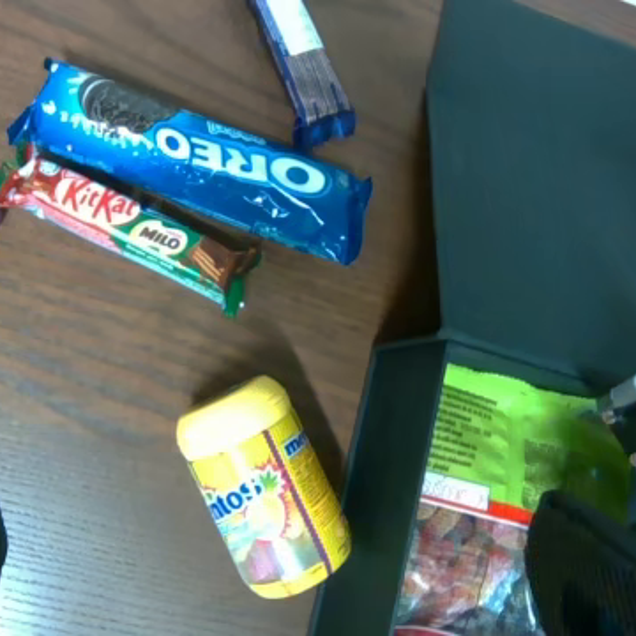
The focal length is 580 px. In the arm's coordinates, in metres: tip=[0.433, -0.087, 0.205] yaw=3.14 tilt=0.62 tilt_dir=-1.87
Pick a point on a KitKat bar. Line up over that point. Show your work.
KitKat bar: pixel (198, 257)
Going straight down, the gripper lands at: (183, 441)
Offset right in the picture ~ 0.007 m
Offset up in the picture ~ 0.090 m
Picture right, in the arm's axes = (cos(yaw), sin(yaw)) = (cos(3.14), sin(3.14)) = (-1.000, 0.002)
Picture up, in the arm's axes = (-sin(yaw), cos(yaw)) = (-0.002, -1.000)
Move = offset right * picture right + offset up * picture up = 0.007 * (-1.000, 0.002) + 0.090 * (-0.002, -1.000) = (-0.007, -0.090) m
New position = tip + move = (0.433, -0.087) + (-0.007, -0.090) = (0.426, -0.177) m
Length of the move = sqrt((-0.007)**2 + (-0.090)**2) = 0.090 m
Lined up already (within 0.02 m)? 0.090 >= 0.02, so no
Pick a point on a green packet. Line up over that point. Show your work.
Green packet: pixel (525, 442)
Going straight down, the gripper lands at: (183, 441)
Offset right in the picture ~ 0.190 m
Offset up in the picture ~ -0.004 m
Picture right, in the arm's axes = (cos(yaw), sin(yaw)) = (cos(3.14), sin(3.14)) = (-1.000, 0.002)
Picture up, in the arm's axes = (-sin(yaw), cos(yaw)) = (-0.002, -1.000)
Move = offset right * picture right + offset up * picture up = 0.190 * (-1.000, 0.002) + (-0.004) * (-0.002, -1.000) = (-0.190, 0.004) m
New position = tip + move = (0.433, -0.087) + (-0.190, 0.004) = (0.243, -0.083) m
Length of the move = sqrt((-0.190)**2 + 0.004**2) = 0.190 m
Lined up already (within 0.02 m)? 0.190 >= 0.02, so no
